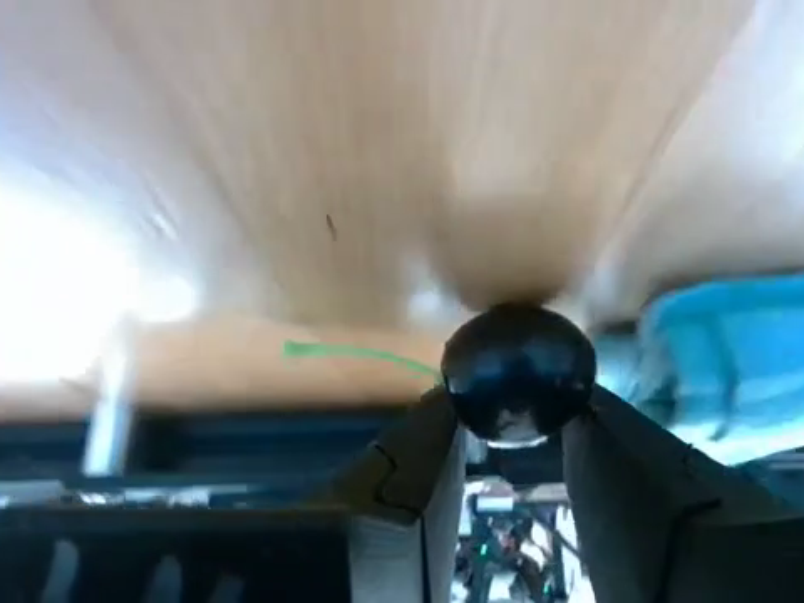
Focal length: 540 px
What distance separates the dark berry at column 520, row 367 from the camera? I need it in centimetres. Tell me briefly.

That's 9.0 cm.

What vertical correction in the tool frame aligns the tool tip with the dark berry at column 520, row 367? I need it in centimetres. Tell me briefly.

1.5 cm up in the tool frame.

